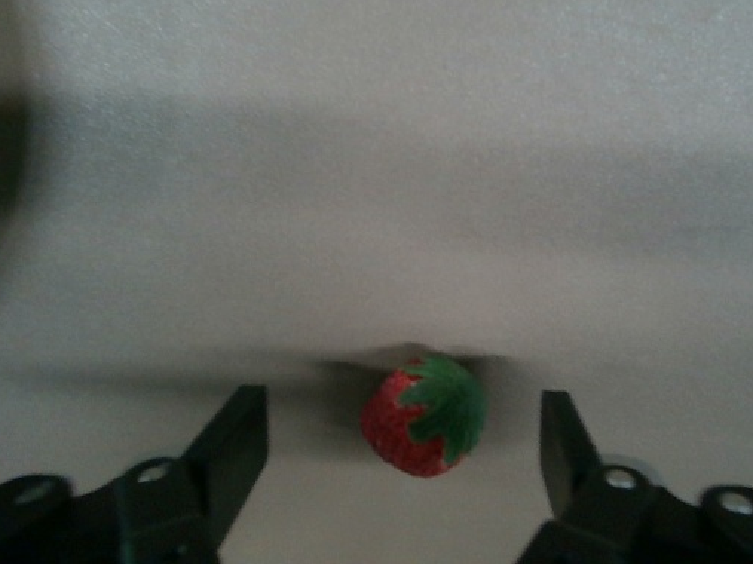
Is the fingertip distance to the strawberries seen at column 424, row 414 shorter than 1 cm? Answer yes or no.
no
